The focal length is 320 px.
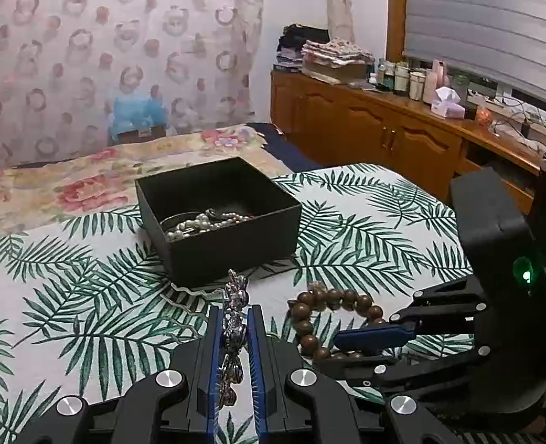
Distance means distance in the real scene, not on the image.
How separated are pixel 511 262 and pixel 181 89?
7.178 ft

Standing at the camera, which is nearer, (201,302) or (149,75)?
(201,302)

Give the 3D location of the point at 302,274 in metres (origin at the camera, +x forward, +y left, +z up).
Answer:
(0.304, -0.029, -0.049)

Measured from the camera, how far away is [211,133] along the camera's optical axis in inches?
59.09

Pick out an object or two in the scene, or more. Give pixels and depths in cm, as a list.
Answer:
- silver hair comb (234, 329): 11.2 cm

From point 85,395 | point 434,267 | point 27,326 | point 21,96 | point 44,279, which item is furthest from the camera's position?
point 21,96

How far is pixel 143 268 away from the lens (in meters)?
0.291

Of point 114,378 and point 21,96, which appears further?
point 21,96

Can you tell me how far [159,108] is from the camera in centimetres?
191.9

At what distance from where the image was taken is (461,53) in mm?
1393

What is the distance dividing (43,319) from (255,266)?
205 millimetres

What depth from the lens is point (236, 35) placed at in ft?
6.326

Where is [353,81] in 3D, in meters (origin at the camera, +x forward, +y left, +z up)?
(1.728, -0.485, 0.817)

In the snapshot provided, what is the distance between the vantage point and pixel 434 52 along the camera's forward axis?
1.553 m

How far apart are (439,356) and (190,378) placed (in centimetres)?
23.0

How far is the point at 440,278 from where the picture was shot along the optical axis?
30.8 cm

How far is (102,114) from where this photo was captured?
178.1cm

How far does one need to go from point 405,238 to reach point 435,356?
0.547 feet
